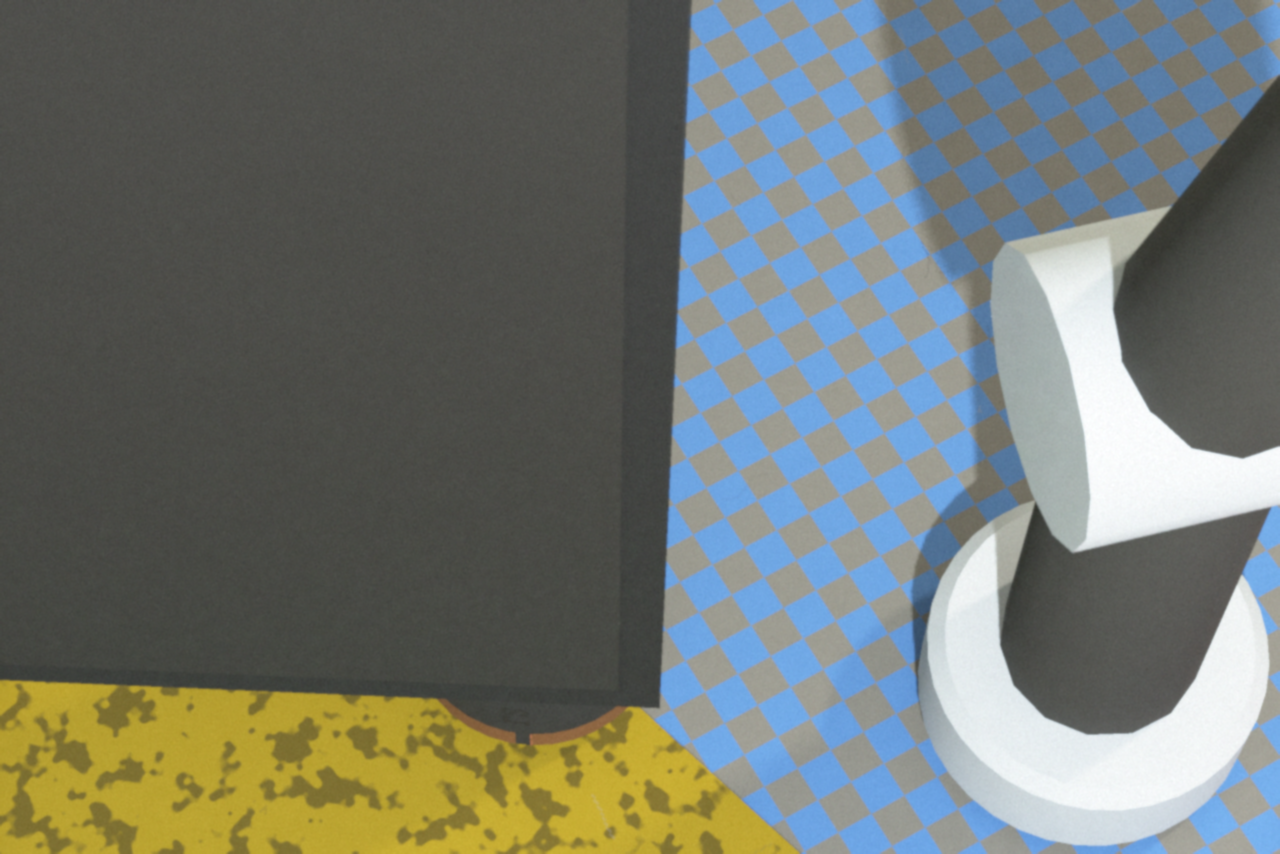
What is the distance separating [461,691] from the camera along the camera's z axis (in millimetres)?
725

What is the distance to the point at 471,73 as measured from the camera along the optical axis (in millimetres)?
494

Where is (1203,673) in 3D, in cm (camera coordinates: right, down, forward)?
(13.7, 6.0, 82.3)

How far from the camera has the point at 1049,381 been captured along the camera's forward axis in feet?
2.202

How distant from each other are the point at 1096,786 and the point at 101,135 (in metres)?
0.375

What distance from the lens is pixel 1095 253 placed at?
666 mm

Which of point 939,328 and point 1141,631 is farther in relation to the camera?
point 939,328

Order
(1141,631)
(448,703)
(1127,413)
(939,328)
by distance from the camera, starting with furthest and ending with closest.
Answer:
(939,328) > (448,703) > (1141,631) > (1127,413)

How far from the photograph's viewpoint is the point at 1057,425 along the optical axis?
0.673 metres

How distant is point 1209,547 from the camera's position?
71.3 cm

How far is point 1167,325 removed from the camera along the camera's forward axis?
2.026 feet

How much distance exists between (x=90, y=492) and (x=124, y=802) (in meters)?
0.221

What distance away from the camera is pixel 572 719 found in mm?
830

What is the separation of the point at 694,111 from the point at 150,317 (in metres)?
0.379

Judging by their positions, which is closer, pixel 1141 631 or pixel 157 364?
pixel 157 364

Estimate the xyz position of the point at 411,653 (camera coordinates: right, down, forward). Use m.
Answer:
(-0.048, 0.047, 0.705)

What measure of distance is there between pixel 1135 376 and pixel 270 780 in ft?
0.943

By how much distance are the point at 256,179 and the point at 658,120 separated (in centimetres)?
6.6

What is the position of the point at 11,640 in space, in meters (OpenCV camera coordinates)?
(-0.132, 0.045, 0.708)

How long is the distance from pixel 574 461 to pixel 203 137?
12.5 centimetres

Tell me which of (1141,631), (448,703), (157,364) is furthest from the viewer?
(448,703)

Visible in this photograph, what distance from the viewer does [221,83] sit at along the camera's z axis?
50.0 centimetres
